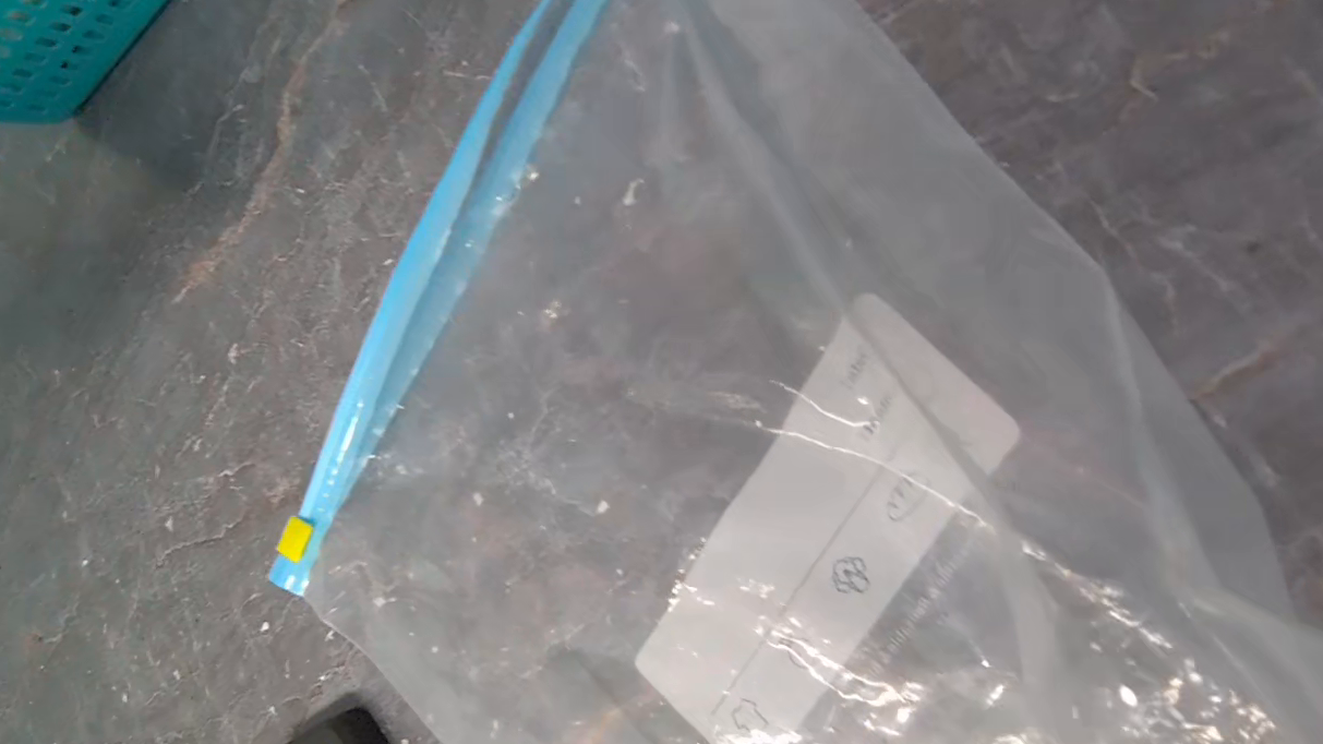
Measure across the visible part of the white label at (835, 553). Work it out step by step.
Real size ≈ 12.7 cm
Edge pixels: (717, 743), (953, 365)
Size in the image = √((953 - 717)² + (743 - 365)²) = 446 px
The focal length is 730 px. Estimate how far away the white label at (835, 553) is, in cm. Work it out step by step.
Depth = focal length × real size / size in the image = 730 × 12.7 / 446 = 20.8 cm
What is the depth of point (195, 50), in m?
0.32
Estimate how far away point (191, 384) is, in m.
0.33
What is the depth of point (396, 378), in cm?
27.9
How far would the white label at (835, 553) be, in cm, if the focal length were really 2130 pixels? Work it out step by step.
Depth = focal length × real size / size in the image = 2130 × 12.7 / 446 = 60.7 cm
